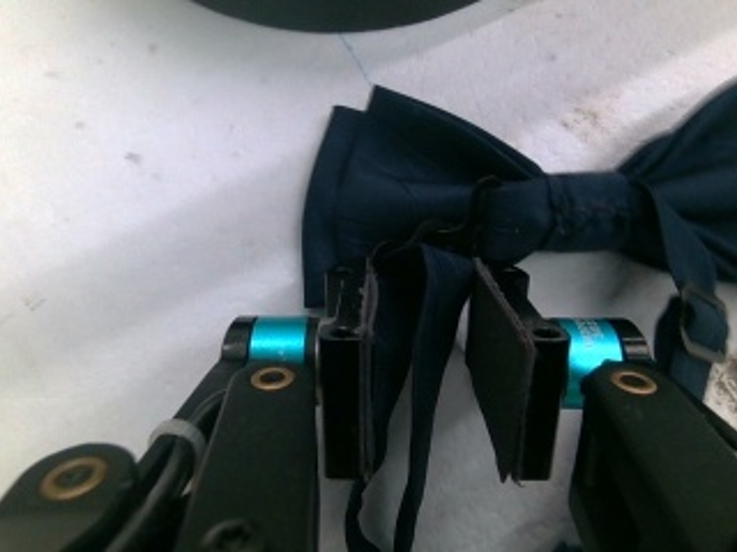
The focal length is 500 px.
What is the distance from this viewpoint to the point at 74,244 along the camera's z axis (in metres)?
0.117

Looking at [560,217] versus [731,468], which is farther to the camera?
[560,217]

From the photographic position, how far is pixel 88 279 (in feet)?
0.379

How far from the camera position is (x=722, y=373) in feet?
0.374

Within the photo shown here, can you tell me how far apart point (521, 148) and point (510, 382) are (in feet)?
0.236

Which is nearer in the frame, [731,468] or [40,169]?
[731,468]

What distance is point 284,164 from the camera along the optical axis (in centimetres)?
12.3

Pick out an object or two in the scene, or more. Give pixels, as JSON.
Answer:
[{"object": "navy bow tie", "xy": [576, 208]}]

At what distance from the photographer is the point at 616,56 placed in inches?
5.20

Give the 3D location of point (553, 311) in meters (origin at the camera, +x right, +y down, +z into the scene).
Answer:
(0.040, 0.008, 0.108)

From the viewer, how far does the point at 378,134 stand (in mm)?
108

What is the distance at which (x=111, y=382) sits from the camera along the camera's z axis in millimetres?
110

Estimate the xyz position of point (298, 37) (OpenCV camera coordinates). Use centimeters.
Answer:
(-1.8, -6.3, 13.1)

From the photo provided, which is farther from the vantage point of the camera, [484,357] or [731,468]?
[484,357]

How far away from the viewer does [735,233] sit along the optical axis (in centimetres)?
10.1

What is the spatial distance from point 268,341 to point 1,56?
114 millimetres

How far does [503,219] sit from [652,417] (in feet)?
0.158

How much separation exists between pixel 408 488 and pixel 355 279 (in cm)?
4.6
